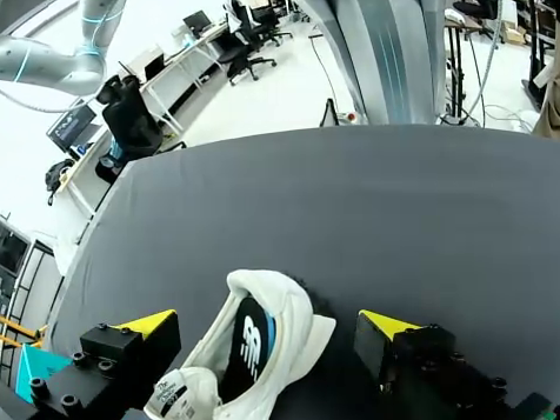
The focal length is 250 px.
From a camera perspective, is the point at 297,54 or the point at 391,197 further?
the point at 297,54

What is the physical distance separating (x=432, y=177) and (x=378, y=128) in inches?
5.35

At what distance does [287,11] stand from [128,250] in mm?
5895

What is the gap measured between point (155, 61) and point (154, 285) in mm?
3104

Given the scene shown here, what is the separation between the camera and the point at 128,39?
92.33 inches

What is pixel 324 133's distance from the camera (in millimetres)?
429

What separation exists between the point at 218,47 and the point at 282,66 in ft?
3.16

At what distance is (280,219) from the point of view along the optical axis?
35.4 centimetres

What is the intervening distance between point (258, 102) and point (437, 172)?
2.30 meters

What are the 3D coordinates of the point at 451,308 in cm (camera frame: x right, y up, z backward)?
(17.8, -9.9, -19.7)

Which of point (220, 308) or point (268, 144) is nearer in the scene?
point (220, 308)

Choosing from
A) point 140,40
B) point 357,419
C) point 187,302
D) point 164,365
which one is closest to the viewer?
point 164,365

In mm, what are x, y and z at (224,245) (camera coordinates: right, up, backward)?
(-85, -54, -370)

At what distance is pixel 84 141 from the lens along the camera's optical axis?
2022 mm

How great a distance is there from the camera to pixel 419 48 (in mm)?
462

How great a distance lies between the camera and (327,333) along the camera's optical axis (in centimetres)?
23.1

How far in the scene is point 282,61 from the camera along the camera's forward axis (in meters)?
2.85

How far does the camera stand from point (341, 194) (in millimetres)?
337

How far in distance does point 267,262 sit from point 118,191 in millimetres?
667

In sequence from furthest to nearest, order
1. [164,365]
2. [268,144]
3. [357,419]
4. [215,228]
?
[268,144] > [215,228] > [357,419] > [164,365]

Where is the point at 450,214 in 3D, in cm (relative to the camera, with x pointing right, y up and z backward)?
(20.9, -0.3, -25.3)

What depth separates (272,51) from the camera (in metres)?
3.38

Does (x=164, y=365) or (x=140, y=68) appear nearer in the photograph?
(x=164, y=365)
